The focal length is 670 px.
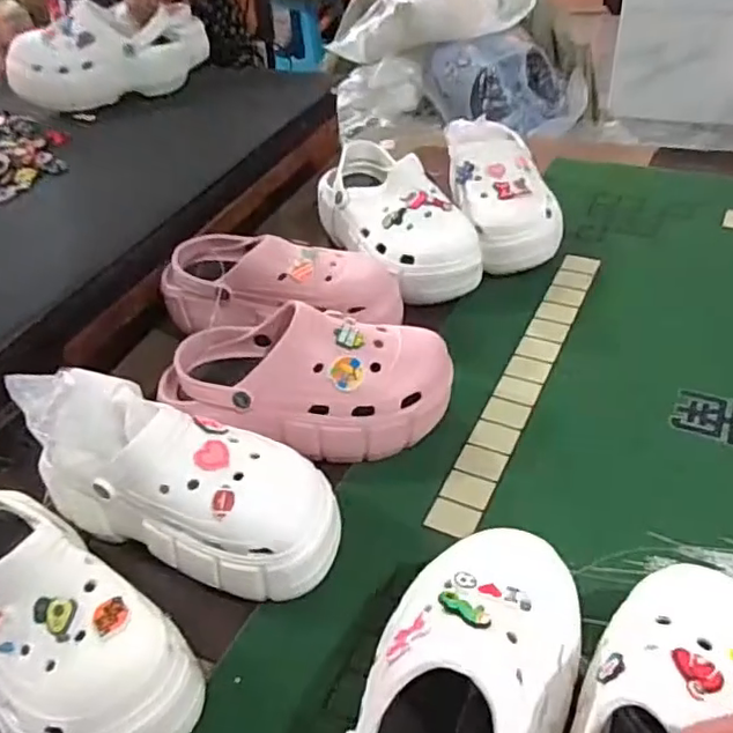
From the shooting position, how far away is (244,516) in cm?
45.6

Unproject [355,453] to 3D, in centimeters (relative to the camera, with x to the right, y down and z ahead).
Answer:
(-0.9, 7.4, 56.6)

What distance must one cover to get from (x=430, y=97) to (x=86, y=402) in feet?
3.30

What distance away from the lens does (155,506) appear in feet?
1.55

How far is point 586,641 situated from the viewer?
0.42m

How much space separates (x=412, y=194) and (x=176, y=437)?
0.39 m

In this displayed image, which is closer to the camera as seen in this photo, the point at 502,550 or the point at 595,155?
the point at 502,550

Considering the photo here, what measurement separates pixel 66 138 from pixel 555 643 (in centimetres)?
90.3

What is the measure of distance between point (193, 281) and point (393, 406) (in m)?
0.28

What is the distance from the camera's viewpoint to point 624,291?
72.3cm

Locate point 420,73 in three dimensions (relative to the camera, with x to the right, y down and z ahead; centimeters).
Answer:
(10.3, -56.4, 128.4)

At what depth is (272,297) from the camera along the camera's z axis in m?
0.65

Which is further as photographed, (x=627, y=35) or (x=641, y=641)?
(x=627, y=35)

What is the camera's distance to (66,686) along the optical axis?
1.289 feet

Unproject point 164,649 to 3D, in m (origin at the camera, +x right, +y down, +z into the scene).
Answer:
(-0.122, 0.171, 0.405)

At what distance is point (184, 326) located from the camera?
2.349ft

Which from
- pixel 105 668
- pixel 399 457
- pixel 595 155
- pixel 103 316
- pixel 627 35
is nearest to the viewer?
pixel 105 668

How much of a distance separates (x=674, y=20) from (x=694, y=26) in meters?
0.07

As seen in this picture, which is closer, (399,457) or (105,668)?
(105,668)

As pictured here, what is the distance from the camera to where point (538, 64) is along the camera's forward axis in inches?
49.82

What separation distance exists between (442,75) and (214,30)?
1.638ft

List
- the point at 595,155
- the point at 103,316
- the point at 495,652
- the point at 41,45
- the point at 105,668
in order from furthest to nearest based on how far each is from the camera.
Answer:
the point at 595,155, the point at 41,45, the point at 103,316, the point at 105,668, the point at 495,652

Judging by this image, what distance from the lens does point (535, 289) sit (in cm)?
72.9
